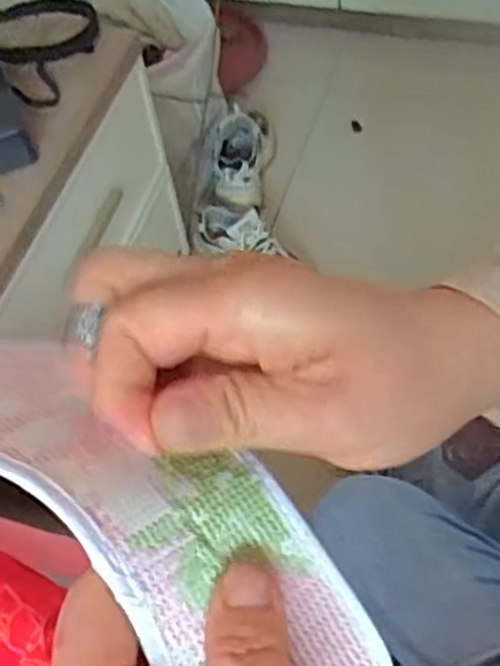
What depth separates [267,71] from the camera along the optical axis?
160.1cm

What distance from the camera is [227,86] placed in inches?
62.16

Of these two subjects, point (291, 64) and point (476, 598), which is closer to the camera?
point (476, 598)

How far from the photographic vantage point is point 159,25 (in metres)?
1.500

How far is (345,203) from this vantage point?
5.432 ft

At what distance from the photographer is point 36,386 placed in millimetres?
294

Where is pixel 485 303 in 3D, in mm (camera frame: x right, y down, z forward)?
(75, -9, 254)

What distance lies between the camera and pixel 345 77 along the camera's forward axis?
163.0 centimetres

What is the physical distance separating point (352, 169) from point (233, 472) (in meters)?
1.460

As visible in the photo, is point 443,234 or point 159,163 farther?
point 443,234

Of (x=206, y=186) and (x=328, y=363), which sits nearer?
(x=328, y=363)

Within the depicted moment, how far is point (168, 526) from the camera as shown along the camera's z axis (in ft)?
0.762

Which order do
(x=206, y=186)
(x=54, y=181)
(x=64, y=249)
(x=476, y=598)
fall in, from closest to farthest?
(x=476, y=598), (x=54, y=181), (x=64, y=249), (x=206, y=186)

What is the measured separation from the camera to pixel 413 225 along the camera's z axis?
1.722 metres

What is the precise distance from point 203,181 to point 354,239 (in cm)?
41.3

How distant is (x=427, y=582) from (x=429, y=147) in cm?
127.5

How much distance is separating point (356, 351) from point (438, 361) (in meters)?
0.027

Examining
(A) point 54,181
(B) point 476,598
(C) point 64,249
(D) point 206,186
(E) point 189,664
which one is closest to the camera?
(E) point 189,664

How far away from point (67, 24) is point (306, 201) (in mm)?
664

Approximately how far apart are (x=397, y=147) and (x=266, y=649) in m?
1.553

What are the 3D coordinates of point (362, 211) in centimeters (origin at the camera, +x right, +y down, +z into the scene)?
(23.2, -24.8, 167.7)

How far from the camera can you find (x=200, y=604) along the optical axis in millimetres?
224

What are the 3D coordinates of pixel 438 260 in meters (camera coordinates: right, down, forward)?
(0.408, -0.155, 1.749)
